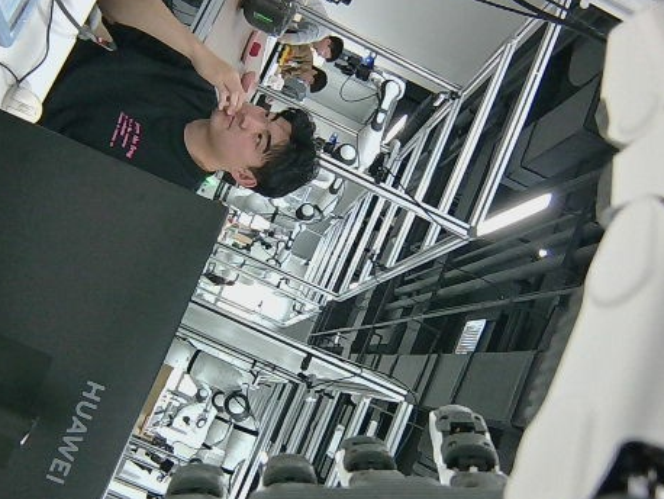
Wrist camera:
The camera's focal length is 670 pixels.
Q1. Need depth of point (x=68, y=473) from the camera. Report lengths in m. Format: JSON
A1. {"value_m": 0.642}

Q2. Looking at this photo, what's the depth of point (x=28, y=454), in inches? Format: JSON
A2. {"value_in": 25.2}

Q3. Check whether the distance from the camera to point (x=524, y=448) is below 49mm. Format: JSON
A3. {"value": false}

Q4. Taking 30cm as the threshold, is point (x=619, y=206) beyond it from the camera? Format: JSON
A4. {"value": false}

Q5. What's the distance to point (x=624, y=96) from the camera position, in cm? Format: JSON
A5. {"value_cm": 11.7}

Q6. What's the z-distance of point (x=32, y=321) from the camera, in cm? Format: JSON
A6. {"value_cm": 65.5}

